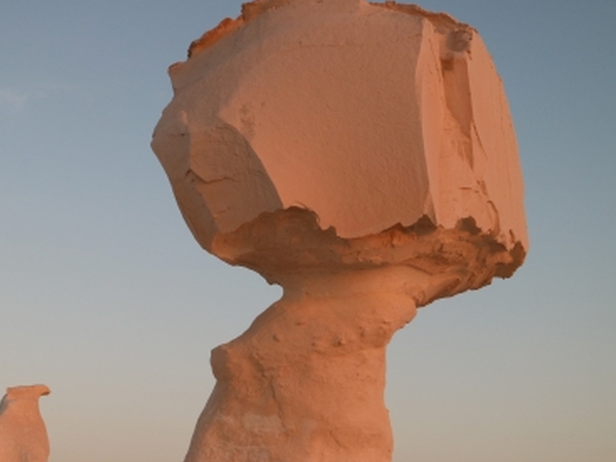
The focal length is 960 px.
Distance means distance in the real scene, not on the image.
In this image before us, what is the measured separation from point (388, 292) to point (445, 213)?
3.34ft

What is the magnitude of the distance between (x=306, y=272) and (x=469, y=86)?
2.23 m

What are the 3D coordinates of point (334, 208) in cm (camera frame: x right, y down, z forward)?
(22, -19, 825)

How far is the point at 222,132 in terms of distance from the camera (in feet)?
27.5

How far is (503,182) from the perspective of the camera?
9382mm

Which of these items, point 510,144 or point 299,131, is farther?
point 510,144

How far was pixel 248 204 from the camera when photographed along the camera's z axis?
847cm

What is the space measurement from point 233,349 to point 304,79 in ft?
8.40

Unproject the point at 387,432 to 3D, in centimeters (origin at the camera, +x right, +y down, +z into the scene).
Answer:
(73, 185, 889)

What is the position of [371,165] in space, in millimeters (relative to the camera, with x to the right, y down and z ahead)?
(527, -545, 8195)

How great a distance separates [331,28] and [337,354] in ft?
9.55

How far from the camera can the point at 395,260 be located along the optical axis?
344 inches

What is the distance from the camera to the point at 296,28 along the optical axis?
8786 millimetres

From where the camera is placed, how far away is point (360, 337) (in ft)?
28.8

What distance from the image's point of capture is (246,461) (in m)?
8.60

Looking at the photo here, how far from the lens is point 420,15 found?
9304 millimetres

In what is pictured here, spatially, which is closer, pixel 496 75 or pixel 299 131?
pixel 299 131

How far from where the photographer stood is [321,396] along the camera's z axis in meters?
8.63

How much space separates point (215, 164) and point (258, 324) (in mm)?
1649

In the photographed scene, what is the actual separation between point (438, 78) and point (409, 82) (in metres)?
0.64
